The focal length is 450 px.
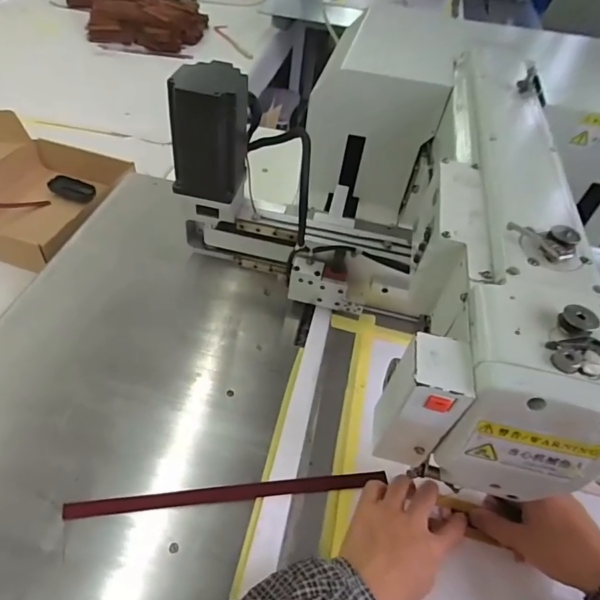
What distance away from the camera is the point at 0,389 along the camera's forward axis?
0.525 metres

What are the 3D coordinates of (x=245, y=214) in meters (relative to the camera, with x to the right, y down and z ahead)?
(-0.086, -0.127, 0.661)

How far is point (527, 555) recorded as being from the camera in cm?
45.1

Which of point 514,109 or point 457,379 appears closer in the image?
point 457,379

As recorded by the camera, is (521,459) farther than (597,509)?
No

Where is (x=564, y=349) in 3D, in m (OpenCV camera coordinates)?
(0.188, 0.036, 0.344)

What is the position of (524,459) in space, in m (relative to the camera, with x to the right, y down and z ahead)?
(0.168, 0.121, 0.358)

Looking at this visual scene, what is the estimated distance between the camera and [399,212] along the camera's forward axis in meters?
0.877

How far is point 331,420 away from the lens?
56.1 centimetres

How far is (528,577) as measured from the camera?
475 mm

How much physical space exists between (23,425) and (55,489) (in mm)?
99

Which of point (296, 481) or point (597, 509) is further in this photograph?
point (597, 509)

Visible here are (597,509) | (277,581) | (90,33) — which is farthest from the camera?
(90,33)

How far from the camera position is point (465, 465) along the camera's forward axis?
0.384 m

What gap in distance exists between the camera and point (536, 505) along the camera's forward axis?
450 millimetres

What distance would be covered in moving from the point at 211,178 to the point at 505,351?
405 mm

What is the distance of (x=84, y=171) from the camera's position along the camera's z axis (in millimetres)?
1050

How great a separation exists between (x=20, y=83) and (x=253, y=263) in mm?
1099

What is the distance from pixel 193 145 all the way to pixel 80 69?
111.2cm

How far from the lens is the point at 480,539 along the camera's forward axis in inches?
19.19

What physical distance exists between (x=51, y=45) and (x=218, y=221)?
49.17 inches

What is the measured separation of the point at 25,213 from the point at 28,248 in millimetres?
196

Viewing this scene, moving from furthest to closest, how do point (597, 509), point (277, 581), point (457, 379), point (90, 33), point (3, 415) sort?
point (90, 33)
point (597, 509)
point (3, 415)
point (277, 581)
point (457, 379)
